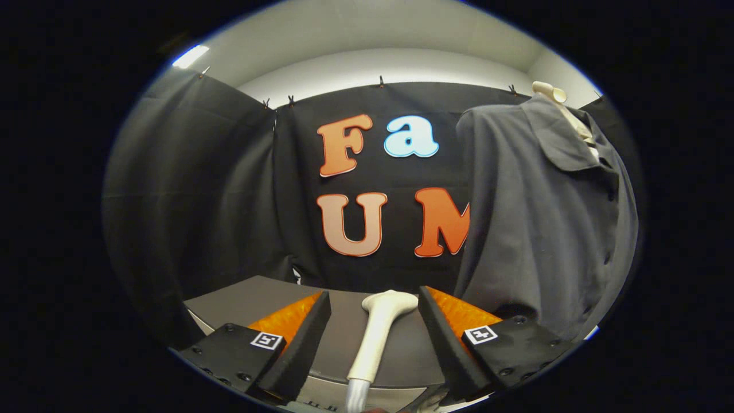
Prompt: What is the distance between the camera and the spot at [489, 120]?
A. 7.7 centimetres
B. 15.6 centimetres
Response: B.

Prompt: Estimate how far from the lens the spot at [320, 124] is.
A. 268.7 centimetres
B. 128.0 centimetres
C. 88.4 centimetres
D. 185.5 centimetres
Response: C.

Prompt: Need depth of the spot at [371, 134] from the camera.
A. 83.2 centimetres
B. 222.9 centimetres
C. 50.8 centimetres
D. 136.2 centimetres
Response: A.

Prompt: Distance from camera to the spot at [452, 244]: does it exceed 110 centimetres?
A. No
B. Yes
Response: A.

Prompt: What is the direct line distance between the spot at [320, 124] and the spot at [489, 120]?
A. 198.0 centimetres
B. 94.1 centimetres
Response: B.

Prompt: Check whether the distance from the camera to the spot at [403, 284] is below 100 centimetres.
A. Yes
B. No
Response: A.

